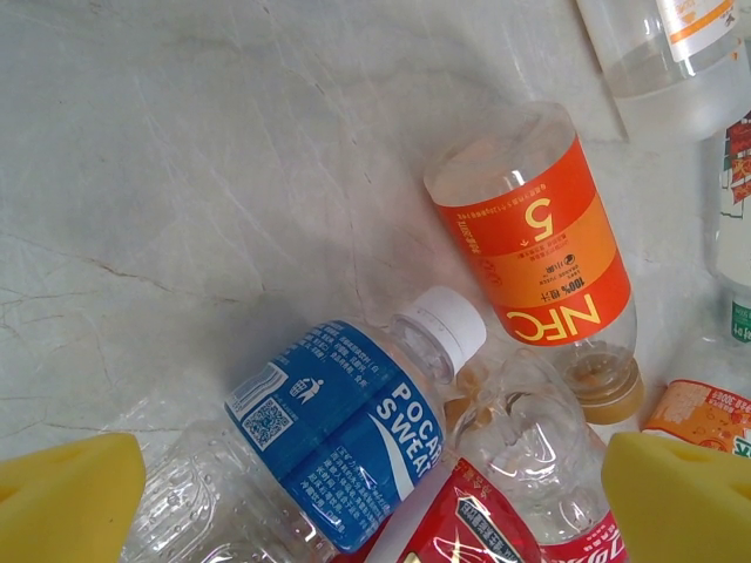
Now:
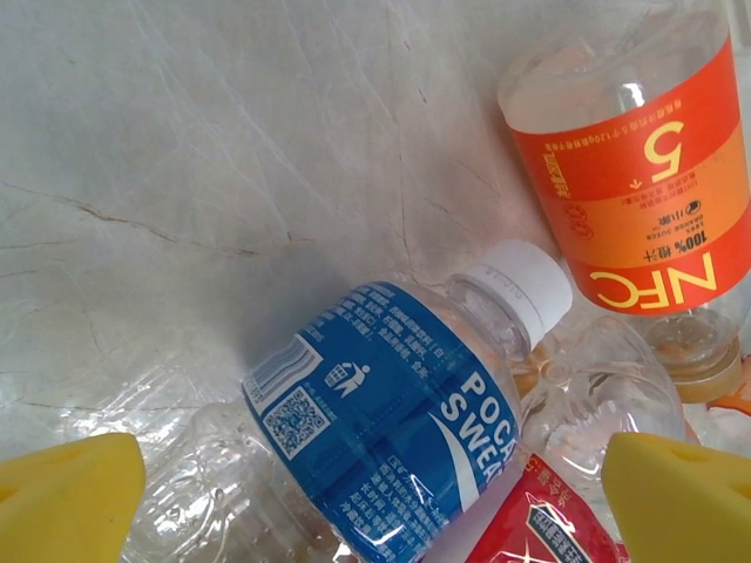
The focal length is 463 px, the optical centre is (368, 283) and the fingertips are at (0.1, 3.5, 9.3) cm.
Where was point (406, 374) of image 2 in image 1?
[350, 385]
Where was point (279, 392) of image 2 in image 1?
[255, 402]
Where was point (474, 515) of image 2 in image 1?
[411, 506]
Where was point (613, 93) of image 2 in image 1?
[501, 177]
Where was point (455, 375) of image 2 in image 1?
[387, 385]
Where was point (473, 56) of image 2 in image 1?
[407, 149]
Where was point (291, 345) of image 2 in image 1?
[264, 370]
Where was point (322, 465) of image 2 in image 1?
[286, 453]
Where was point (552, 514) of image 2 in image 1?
[476, 505]
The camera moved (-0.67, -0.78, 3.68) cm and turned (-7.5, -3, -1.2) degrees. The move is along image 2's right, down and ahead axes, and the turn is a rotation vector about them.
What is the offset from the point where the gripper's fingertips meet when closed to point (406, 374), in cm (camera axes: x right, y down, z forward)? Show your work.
In image 1: (350, 385)
Lens distortion: small
Without the rotation = (350, 385) rotated by (7.5, 3, 1.2) degrees = (373, 323)
Disparity in y = 323 - 374 = -51 px
Pixels from centre = 323 - 283 = 40 px
Depth = (focal length * move down - pixels from centre * move ahead) / disparity = (463 * (-0.78) - 40 * 3.68) / (-51) = (-361.14 - 147.2) / (-51) = -508.34 / (-51) = 10.0 cm
Right of the camera = (x - centre x) * depth / focal length = (406 - 368) * 10.0 / 463 = 0.8 cm
Down from the camera = (y - centre y) * depth / focal length = (374 - 283) * 10.0 / 463 = 2.0 cm
From the fingertips = (right, down, depth) - fingertips = (0.8, 2.0, 10.0) - (0.1, 3.5, 9.3) = (0.7, -1.5, 0.7) cm
Would the fingertips close on that exact spot? maybe
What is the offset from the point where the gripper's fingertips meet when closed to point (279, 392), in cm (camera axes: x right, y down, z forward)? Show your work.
In image 1: (255, 402)
Lens distortion: small
Without the rotation = (255, 402) rotated by (7.5, 3, 1.2) degrees = (281, 336)
Disparity in y = 336 - 392 = -56 px
Pixels from centre = 336 - 283 = 53 px
Depth = (focal length * move down - pixels from centre * move ahead) / disparity = (463 * (-0.78) - 53 * 3.68) / (-56) = (-361.14 - 195.04) / (-56) = -556.18 / (-56) = 9.9 cm
Right of the camera = (x - centre x) * depth / focal length = (279 - 368) * 9.9 / 463 = -1.9 cm
Down from the camera = (y - centre y) * depth / focal length = (392 - 283) * 9.9 / 463 = 2.3 cm
From the fingertips = (right, down, depth) - fingertips = (-1.9, 2.3, 9.9) - (0.1, 3.5, 9.3) = (-2.0, -1.2, 0.6) cm
Would the fingertips close on that exact spot? maybe
